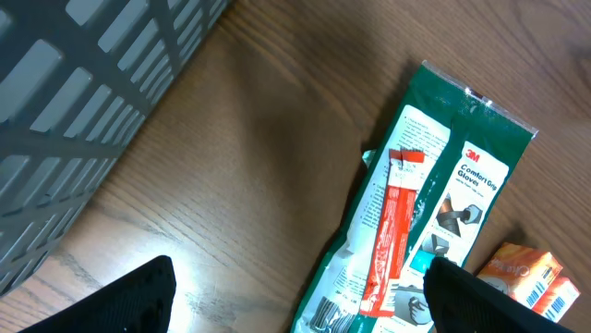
In pixel coordinates with the origin at the top-left and y increasing downward, which has the larger y value: the packet at [552, 305] or the package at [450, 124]? the packet
In which direction, rightward or leftward from the camera, would a sideways sweep of the package bring it into contact with the packet at [552, 305]? rightward
Which way should a virtual pan shift the view, left or right, so that the package drifts toward the centre? right
Say someone nudges the packet at [552, 305] straight away from the middle of the picture. Would it slide right or left? right
